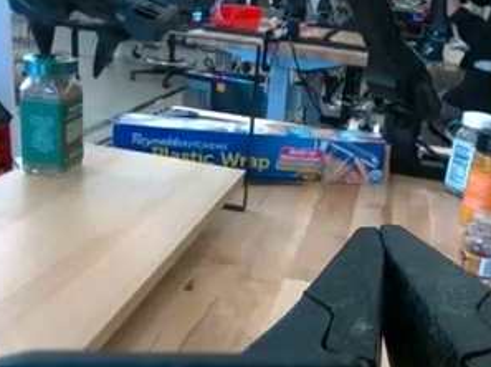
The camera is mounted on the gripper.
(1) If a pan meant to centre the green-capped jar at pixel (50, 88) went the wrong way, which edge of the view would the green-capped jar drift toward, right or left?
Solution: left
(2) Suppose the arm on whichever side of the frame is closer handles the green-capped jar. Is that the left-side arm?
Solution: yes
